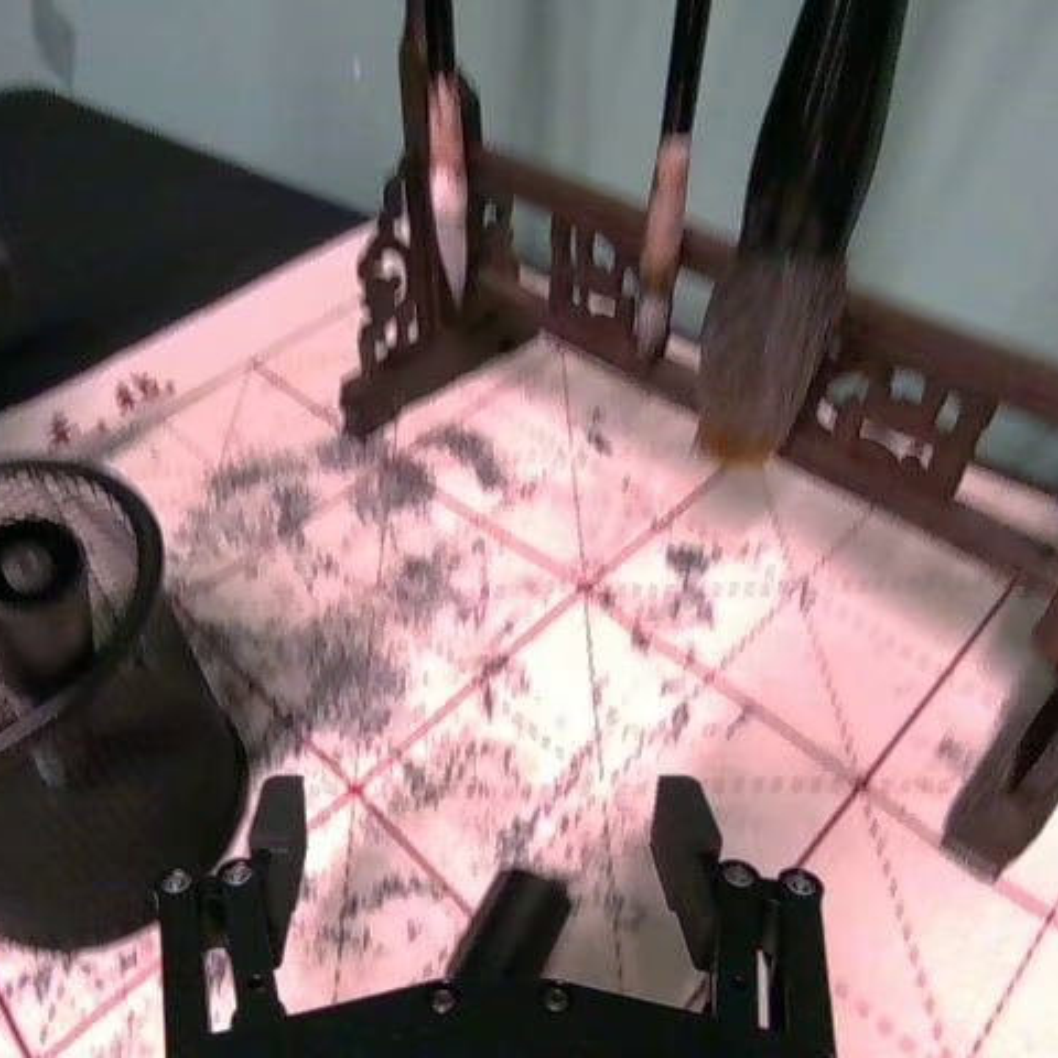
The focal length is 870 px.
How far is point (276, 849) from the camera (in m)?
0.143
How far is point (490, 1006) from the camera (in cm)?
10.3
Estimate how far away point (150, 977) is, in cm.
22.6
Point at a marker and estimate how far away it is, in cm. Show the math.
Pixel: (505, 929)
Edge pixels: (474, 917), (552, 952)
Apparent span = sqrt((552 - 474)**2 + (952 - 917)**2) = 85 px
True span ~ 2.1 cm
Depth = focal length * true span / apparent span = 870 * 2.1 / 85 = 21.5 cm
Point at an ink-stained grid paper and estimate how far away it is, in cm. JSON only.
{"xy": [622, 640], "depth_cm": 29.4}
